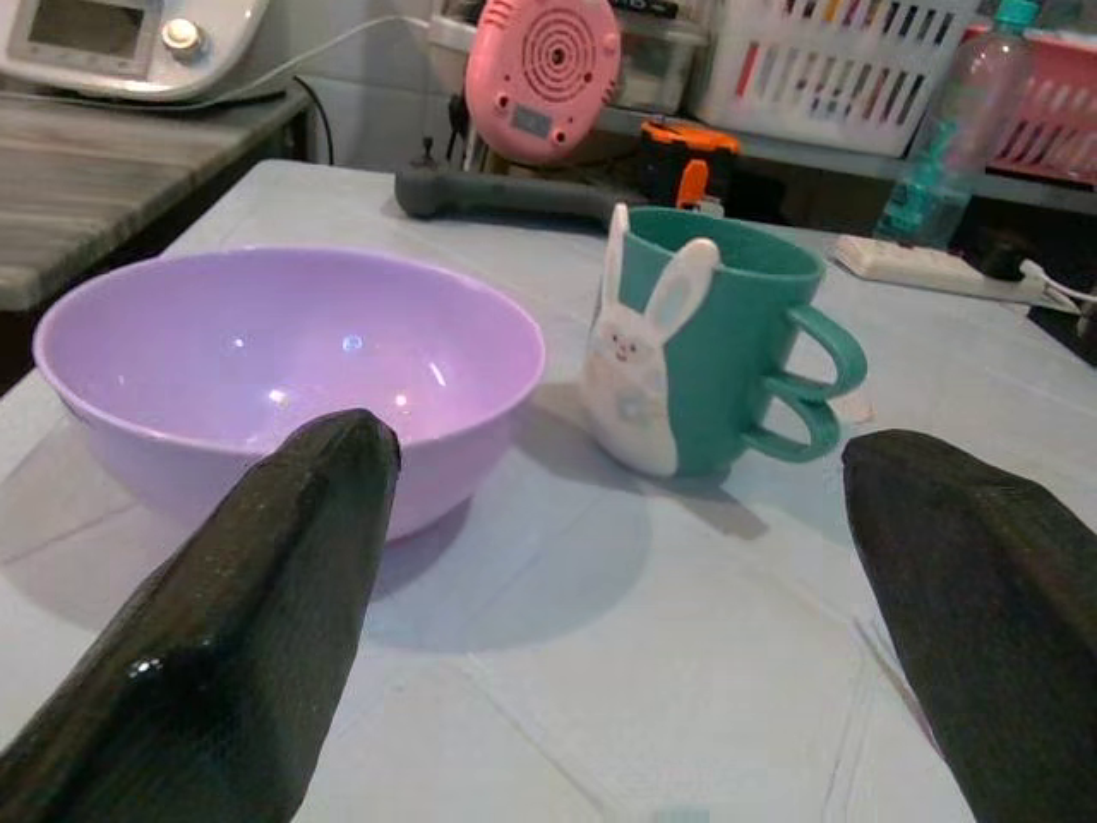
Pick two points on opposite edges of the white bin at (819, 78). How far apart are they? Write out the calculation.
Physical size ~ 23.5 cm
Opposite edges: (695, 78), (940, 78)
Size in pixels = 940 - 695 = 245 px
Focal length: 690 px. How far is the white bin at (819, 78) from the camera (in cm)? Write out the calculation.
Distance = focal length * physical size / size in pixels = 690 * 23.5 / 245 = 66.2 cm
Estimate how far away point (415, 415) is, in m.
0.260
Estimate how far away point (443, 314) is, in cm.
28.0
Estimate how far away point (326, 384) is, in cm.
26.7
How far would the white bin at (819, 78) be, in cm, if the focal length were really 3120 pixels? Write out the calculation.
Distance = focal length * physical size / size in pixels = 3120 * 23.5 / 245 = 299.3 cm
